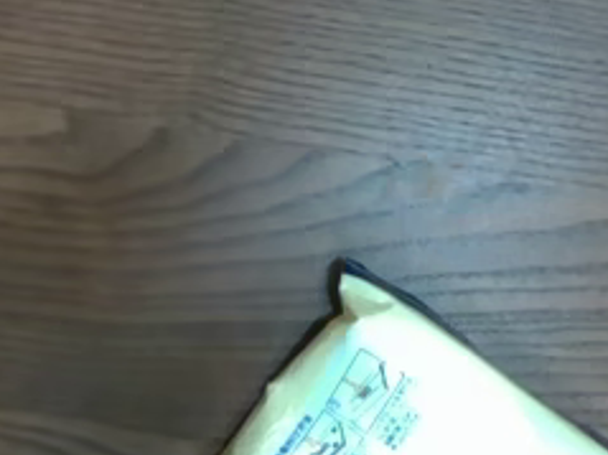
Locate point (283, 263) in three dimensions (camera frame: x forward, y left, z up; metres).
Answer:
(0.339, 0.008, -0.015)

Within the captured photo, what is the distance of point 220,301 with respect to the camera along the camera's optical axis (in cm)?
33.7

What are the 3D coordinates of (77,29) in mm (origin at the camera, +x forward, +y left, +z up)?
(335, 90, 78)

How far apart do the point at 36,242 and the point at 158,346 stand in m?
0.064

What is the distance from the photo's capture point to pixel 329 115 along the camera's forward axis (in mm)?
340

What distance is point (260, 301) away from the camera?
0.338 meters

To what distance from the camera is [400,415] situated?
31.1cm

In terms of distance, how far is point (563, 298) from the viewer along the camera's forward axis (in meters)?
0.344

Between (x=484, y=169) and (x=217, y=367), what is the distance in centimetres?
13.7

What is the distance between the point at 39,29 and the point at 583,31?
0.220 m

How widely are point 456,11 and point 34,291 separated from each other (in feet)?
0.674

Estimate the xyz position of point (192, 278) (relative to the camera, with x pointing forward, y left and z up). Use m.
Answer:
(0.337, 0.046, -0.021)

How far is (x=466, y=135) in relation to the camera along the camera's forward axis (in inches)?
13.48

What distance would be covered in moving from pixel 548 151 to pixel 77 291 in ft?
0.660

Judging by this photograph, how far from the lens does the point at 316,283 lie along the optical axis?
0.339 metres

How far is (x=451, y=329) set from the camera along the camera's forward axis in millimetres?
342

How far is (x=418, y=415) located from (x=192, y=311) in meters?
0.100

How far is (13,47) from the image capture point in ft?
1.095
